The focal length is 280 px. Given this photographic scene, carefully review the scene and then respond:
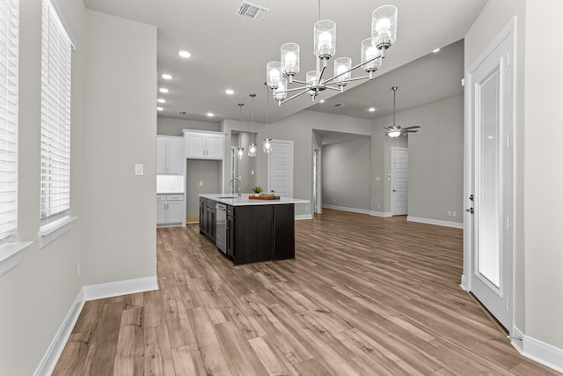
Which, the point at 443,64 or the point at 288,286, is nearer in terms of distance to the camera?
the point at 288,286

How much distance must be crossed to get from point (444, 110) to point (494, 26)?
547 cm

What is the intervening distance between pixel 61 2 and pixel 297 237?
4933 millimetres

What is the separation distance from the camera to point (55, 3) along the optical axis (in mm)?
1863

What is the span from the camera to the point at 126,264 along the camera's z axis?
9.77 feet

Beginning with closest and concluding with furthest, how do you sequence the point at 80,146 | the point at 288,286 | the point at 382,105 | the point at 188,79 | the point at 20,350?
1. the point at 20,350
2. the point at 80,146
3. the point at 288,286
4. the point at 188,79
5. the point at 382,105

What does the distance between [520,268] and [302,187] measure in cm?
673

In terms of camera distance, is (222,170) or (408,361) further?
(222,170)

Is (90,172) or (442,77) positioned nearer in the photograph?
(90,172)

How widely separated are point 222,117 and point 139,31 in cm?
472

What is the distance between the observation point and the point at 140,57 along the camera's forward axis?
3.02 m

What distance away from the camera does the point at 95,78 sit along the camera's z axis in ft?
9.23

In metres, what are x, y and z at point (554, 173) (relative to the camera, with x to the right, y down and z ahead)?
(1.77, -0.09, 1.83)

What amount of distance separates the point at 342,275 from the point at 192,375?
2255 millimetres

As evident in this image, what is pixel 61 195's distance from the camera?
7.07 ft

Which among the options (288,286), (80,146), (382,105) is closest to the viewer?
(80,146)

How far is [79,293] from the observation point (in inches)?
102

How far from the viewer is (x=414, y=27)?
3.16 m

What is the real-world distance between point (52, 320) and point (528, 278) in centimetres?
321

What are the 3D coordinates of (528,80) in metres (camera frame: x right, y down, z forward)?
(1.72, -0.75, 1.96)

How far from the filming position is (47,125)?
1.84m

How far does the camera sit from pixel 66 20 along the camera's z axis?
7.02 feet

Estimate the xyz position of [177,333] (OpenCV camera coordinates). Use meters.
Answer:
(-0.80, 1.11, 2.16)
